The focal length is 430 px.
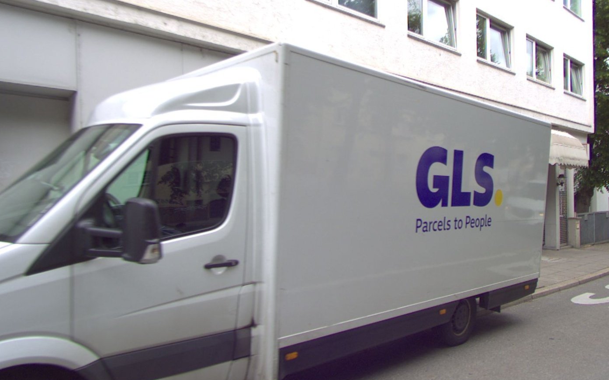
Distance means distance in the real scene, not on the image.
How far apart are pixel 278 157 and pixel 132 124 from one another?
0.97 meters

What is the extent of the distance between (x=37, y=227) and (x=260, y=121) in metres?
1.56

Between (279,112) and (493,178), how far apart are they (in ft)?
9.97

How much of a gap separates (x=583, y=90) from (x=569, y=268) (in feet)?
28.1

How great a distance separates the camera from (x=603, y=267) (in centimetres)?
1004

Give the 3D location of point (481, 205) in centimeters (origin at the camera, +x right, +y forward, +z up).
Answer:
(200, 482, -17)

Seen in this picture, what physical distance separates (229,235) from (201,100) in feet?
2.99

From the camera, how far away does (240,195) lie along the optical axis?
3083 mm

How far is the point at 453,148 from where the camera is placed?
4.41 m

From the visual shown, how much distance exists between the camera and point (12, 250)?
7.45 feet

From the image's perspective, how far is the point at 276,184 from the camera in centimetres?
310

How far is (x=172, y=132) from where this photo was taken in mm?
2779

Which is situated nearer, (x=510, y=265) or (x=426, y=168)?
(x=426, y=168)

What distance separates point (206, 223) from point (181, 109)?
0.75 m

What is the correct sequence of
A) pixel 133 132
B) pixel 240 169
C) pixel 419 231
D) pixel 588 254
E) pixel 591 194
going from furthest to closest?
pixel 591 194, pixel 588 254, pixel 419 231, pixel 240 169, pixel 133 132

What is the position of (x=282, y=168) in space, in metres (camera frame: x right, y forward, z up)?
(-0.16, 3.12, 0.15)

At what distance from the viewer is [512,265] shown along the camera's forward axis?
17.6ft

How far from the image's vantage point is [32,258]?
7.57ft

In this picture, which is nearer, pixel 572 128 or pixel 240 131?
pixel 240 131

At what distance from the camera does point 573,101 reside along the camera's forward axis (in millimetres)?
14479

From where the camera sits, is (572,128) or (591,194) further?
(591,194)

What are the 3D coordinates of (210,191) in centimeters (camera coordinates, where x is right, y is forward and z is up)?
(-67, 314, -1)

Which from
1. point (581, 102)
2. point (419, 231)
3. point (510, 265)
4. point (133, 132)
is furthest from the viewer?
point (581, 102)
